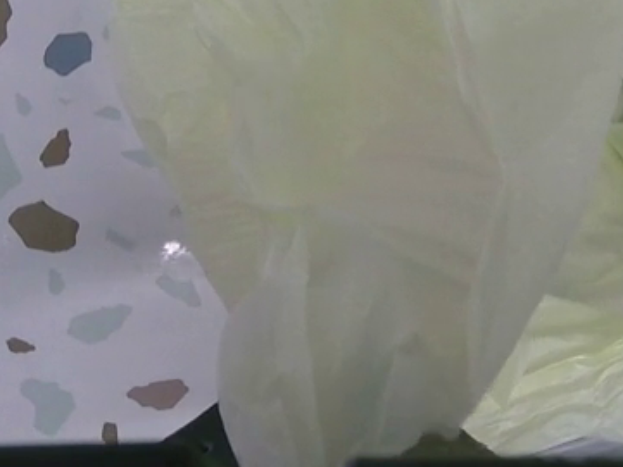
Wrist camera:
Distance between the surface at [142, 195] and the surface at [218, 292] please
A) 68 millimeters
B) 45 millimeters
B
Report the depth value at the surface at [140, 47].
A) 226 millimeters
B) 1035 millimeters
C) 484 millimeters
D) 2211 millimeters
A
How far does the surface at [218, 292] lie from the point of view of this shot?
A) 147 millimeters
B) 437 millimeters
C) 85 millimeters
D) 254 millimeters
D
Quick one: depth of the surface at [69, 74]?
A) 55 millimeters
B) 222 millimeters
C) 111 millimeters
B
